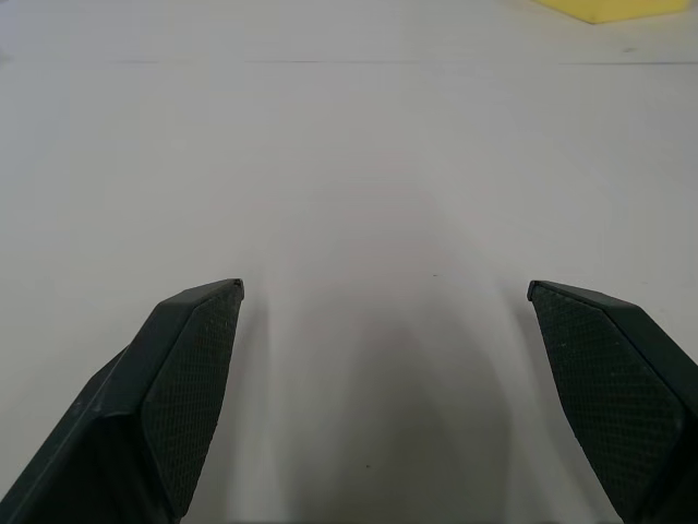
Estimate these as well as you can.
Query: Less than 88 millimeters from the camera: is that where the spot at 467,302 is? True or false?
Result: False.
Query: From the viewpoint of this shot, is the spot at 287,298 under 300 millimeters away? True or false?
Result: True.
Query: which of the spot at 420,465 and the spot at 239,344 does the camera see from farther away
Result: The spot at 239,344.
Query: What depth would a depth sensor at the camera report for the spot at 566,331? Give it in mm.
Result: 87 millimeters.
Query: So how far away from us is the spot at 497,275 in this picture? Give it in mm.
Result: 131 millimeters.
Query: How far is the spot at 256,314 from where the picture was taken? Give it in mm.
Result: 121 millimeters.
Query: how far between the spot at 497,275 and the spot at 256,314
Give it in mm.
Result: 72 millimeters.
